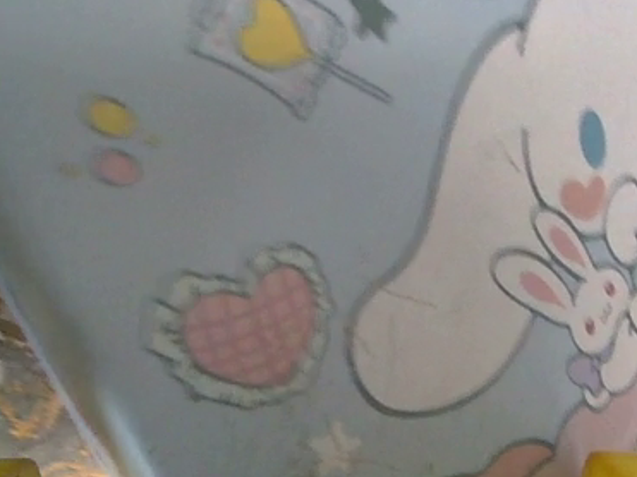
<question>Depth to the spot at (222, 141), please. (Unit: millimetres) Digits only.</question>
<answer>69</answer>
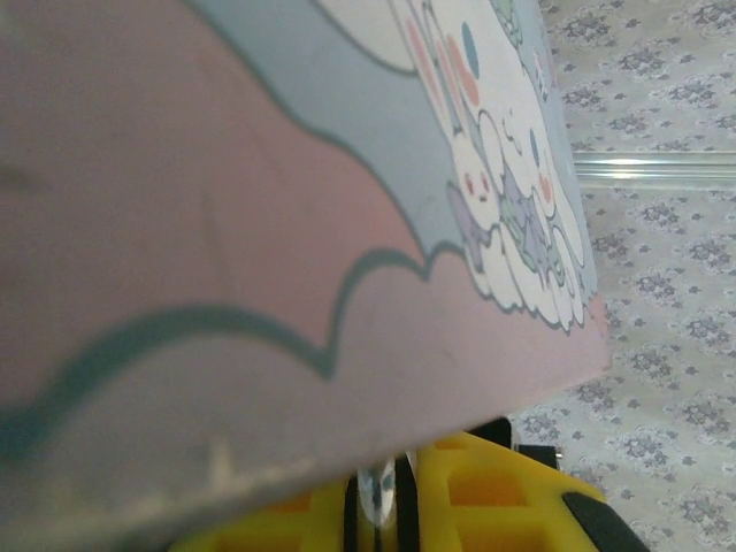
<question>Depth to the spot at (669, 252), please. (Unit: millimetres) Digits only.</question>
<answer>662</answer>
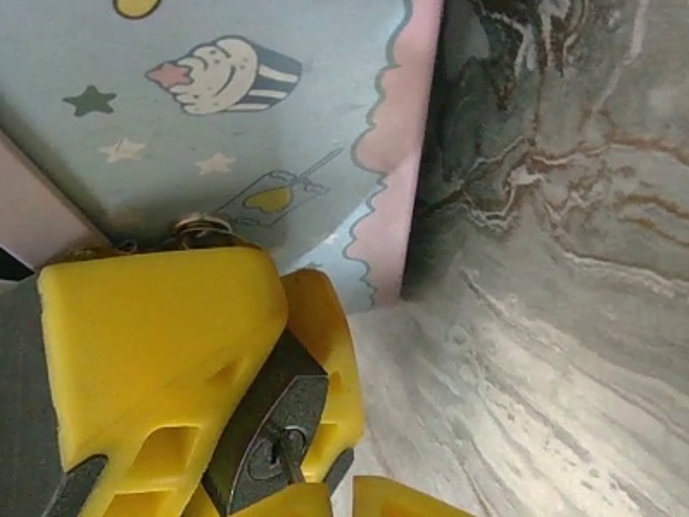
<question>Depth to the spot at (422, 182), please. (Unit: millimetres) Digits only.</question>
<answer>179</answer>
